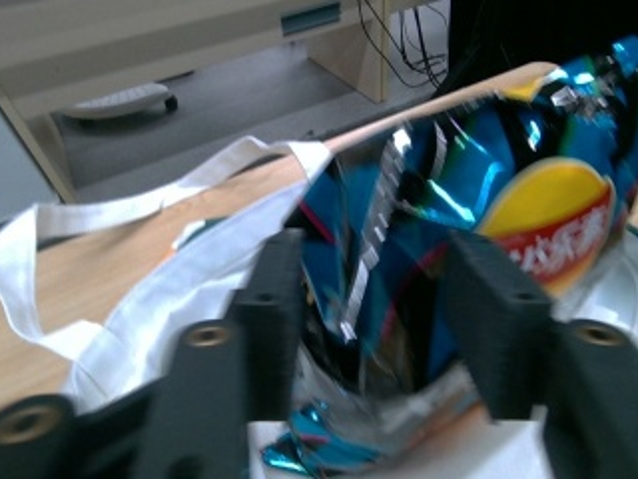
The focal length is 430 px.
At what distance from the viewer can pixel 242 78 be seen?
6.576 ft

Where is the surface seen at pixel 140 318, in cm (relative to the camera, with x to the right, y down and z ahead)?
(-10.0, 4.4, 24.5)

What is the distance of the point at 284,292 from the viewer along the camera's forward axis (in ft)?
0.26

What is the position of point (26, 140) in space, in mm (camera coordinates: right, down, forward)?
(-796, -269, 1191)

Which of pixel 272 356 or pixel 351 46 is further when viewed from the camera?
pixel 351 46

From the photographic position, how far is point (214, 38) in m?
1.29

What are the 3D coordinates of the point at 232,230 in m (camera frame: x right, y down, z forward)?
(-0.056, -0.006, 0.281)

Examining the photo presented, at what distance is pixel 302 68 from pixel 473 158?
206.7cm

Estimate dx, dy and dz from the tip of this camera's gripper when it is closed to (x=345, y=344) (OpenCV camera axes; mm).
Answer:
(-5, 20, 1)

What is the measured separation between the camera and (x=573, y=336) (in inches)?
2.55

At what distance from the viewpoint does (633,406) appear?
51mm

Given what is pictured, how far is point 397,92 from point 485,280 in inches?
72.10

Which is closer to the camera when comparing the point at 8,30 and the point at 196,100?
the point at 8,30

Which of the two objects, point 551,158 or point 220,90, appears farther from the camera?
point 220,90

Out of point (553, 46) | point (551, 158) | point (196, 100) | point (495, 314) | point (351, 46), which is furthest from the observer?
point (196, 100)

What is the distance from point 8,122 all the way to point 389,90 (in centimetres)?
128.9

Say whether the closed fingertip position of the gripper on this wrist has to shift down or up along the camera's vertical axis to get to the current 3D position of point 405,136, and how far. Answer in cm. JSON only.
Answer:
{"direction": "up", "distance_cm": 3.0}

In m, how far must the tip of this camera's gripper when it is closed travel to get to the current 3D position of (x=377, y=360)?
0.03

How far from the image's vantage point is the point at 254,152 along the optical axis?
0.39 meters

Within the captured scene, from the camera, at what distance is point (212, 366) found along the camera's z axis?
61 millimetres

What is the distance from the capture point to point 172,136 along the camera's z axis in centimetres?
169.2

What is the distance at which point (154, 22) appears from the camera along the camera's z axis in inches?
46.91

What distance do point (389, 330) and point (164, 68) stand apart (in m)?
1.37

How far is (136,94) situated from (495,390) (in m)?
1.87

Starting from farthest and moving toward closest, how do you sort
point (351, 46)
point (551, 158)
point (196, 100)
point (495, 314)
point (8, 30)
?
1. point (196, 100)
2. point (351, 46)
3. point (8, 30)
4. point (551, 158)
5. point (495, 314)

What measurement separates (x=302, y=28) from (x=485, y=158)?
1432 millimetres

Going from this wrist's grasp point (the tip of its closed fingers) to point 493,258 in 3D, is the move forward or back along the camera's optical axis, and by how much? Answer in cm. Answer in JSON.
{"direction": "back", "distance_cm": 2.8}
